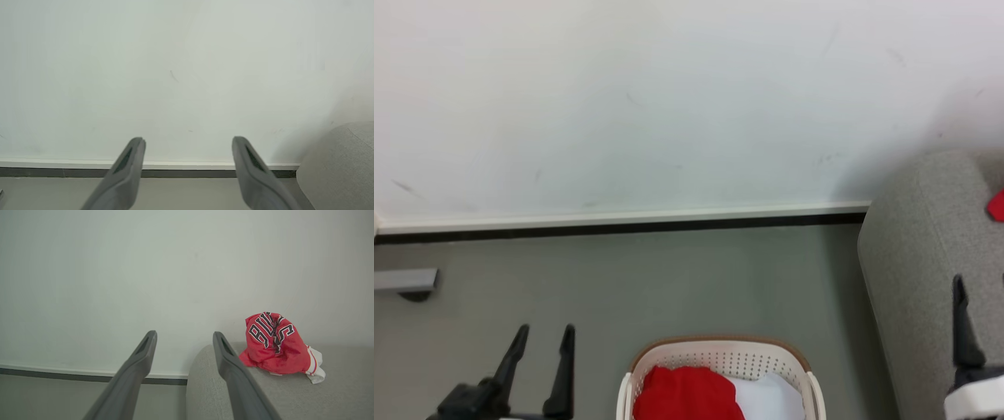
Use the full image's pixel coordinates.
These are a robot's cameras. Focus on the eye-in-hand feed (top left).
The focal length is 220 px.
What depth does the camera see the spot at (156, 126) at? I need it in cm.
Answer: 65.2 cm
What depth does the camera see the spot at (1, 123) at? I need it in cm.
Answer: 57.1 cm
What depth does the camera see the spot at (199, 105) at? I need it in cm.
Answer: 64.0 cm
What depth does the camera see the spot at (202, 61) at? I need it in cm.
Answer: 58.0 cm
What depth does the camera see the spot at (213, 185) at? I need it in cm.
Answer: 75.4 cm
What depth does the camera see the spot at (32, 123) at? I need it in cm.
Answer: 58.5 cm
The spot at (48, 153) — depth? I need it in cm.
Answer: 63.7 cm
